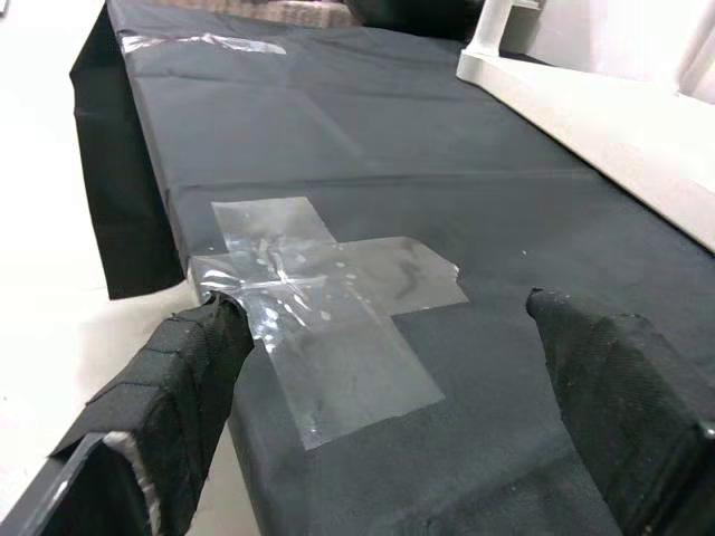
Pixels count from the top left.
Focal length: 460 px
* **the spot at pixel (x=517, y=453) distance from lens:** 158mm
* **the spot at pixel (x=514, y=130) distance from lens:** 476mm
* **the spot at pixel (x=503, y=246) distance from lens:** 278mm
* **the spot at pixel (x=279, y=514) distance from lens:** 132mm
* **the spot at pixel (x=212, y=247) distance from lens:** 227mm
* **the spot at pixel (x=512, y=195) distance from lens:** 341mm
